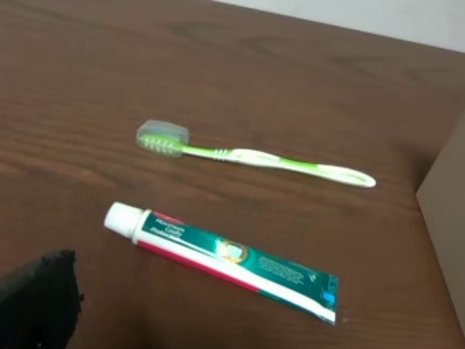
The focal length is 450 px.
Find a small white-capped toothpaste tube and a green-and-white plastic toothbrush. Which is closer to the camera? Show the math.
Small white-capped toothpaste tube: pixel (302, 288), depth ≈ 25.8 cm
Green-and-white plastic toothbrush: pixel (163, 137), depth ≈ 33.3 cm
Depths: 25.8 < 33.3
Answer: small white-capped toothpaste tube
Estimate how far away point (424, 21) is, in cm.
61.8
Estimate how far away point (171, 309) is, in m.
0.241
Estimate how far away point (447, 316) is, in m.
0.279
